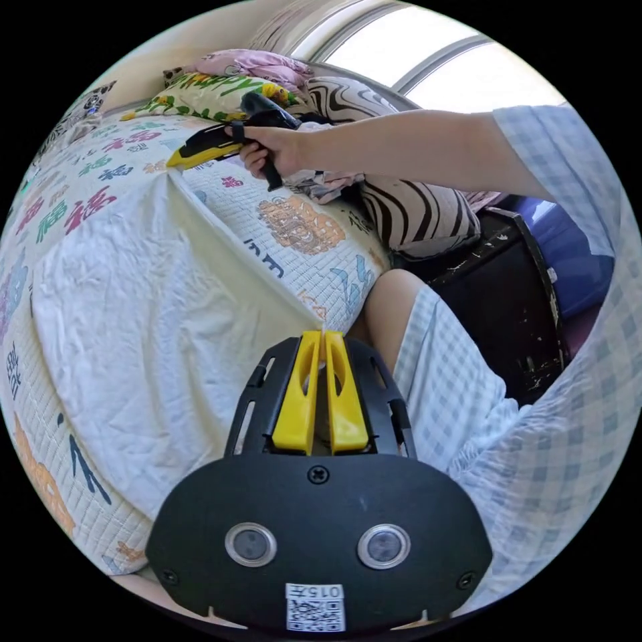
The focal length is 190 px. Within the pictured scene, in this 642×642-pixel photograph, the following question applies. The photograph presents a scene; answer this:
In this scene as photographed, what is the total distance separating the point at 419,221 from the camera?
0.370 metres

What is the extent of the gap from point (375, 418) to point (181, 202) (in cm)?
35.7

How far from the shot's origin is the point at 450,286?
1.402 feet

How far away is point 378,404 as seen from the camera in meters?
0.073

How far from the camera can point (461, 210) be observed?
13.65 inches

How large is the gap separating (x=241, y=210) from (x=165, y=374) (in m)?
0.281

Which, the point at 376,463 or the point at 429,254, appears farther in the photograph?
the point at 429,254

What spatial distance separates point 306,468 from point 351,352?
6.5cm

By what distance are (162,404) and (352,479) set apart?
18.7 centimetres

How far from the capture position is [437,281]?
45.4 cm

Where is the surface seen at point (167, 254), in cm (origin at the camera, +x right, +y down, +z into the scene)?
(-19.4, -9.1, 17.5)

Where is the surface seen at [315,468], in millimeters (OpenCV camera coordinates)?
(-2, 42, 47)

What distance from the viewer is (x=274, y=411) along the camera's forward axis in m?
0.070

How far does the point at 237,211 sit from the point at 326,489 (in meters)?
0.361

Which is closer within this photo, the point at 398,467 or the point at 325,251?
the point at 398,467

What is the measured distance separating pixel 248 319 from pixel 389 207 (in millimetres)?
413

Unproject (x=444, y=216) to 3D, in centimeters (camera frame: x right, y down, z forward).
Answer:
(29.3, -26.8, 35.0)

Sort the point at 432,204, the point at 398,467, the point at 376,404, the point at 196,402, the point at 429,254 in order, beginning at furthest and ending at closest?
the point at 429,254
the point at 432,204
the point at 196,402
the point at 376,404
the point at 398,467

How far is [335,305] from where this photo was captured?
30.0 centimetres

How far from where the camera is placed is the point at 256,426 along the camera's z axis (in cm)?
6.4

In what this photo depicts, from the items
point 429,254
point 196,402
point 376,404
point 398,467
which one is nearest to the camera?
point 398,467

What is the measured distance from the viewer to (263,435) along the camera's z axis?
6.2cm
